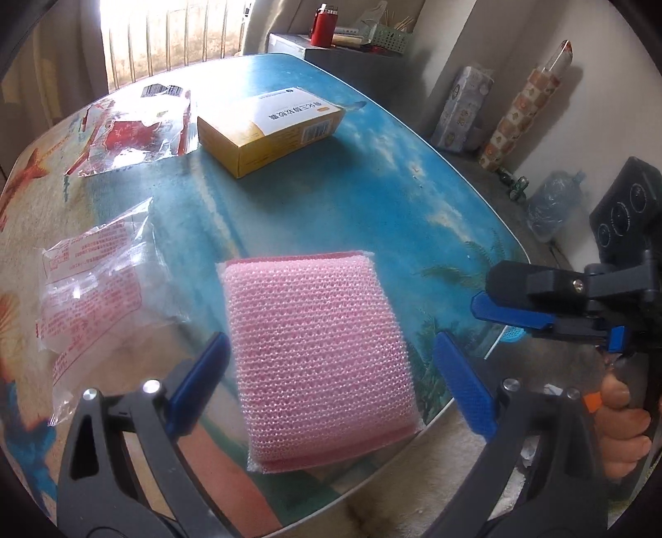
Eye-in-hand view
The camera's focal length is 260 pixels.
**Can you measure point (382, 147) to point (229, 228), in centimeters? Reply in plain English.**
About 17.9 centimeters.

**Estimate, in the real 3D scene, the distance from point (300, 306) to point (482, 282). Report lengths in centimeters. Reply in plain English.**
About 16.0 centimeters, straight-line.

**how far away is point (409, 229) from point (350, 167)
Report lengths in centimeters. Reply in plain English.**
The distance is about 7.6 centimeters.

